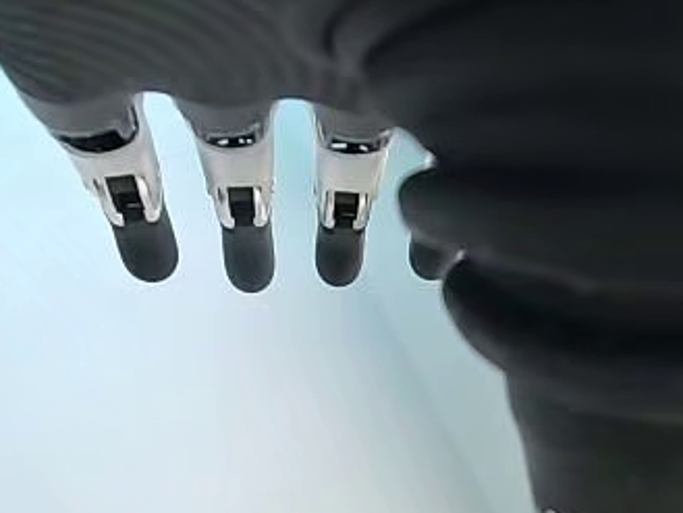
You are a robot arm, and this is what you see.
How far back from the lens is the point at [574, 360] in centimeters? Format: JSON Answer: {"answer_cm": 6.1}
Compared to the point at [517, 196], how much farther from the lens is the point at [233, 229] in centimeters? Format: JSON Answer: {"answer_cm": 11.8}
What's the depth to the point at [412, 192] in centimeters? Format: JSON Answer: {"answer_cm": 8.1}
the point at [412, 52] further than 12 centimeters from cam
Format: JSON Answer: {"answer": false}
